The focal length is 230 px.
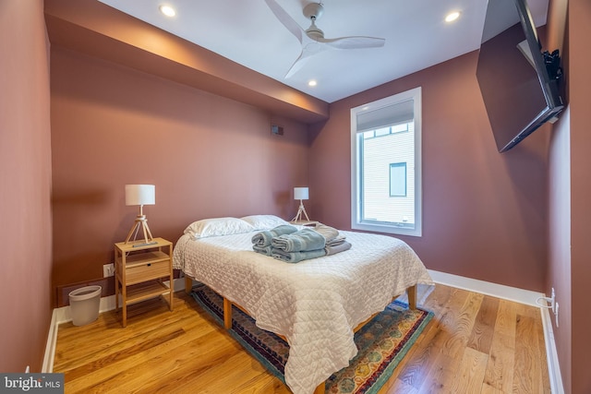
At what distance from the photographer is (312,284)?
1295mm

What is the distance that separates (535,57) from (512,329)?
77.8 inches

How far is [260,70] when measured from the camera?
2920 millimetres

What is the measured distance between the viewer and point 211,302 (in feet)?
7.92

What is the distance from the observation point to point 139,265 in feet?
6.83

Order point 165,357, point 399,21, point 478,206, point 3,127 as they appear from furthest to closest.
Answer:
point 478,206 > point 399,21 > point 165,357 > point 3,127

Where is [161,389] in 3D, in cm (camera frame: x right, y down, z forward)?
(-78, 112, 135)

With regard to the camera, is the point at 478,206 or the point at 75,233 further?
the point at 478,206

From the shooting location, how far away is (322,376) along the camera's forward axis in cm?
117

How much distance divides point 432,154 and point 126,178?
3489 mm

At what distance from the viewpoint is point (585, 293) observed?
1026mm

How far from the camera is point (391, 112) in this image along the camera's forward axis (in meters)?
3.23

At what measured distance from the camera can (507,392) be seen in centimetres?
130

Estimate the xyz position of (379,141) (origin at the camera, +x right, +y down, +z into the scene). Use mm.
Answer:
(1233, -818, 3426)

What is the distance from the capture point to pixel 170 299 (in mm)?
2230

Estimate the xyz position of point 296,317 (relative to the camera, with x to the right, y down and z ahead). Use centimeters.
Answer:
(1, 63, 121)

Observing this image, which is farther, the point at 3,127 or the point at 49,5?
the point at 49,5

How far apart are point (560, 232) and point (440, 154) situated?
5.19 ft

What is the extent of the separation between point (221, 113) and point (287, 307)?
8.83 ft

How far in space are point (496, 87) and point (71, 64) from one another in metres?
3.62

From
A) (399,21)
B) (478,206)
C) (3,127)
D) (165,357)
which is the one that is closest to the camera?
(3,127)

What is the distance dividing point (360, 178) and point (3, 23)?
3.54 m
